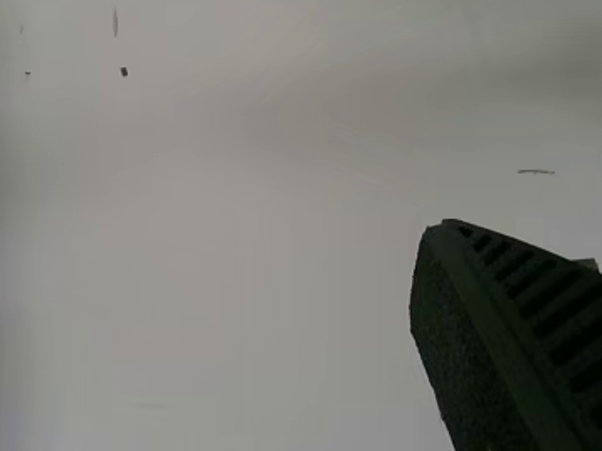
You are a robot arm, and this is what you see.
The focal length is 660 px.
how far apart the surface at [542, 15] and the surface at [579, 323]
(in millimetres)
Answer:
413
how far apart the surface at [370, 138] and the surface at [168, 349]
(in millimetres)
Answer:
172
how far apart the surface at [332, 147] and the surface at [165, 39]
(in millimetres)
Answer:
124
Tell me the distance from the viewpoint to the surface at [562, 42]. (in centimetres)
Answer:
44.8
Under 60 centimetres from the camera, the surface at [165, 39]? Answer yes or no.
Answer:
yes
